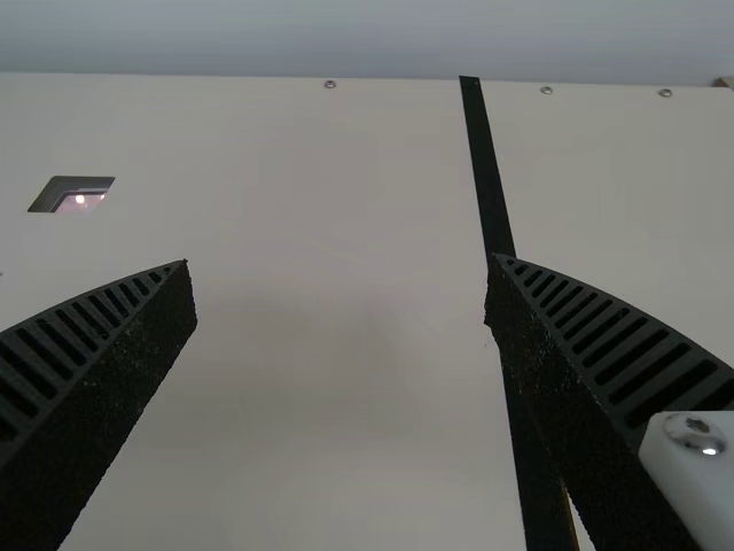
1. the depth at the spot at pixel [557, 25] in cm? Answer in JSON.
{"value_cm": 52.9}
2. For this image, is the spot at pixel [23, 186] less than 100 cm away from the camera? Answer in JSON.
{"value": true}
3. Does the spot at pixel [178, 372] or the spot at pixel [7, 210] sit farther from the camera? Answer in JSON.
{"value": "spot at pixel [7, 210]"}
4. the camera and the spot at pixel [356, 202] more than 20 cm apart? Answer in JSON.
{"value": true}
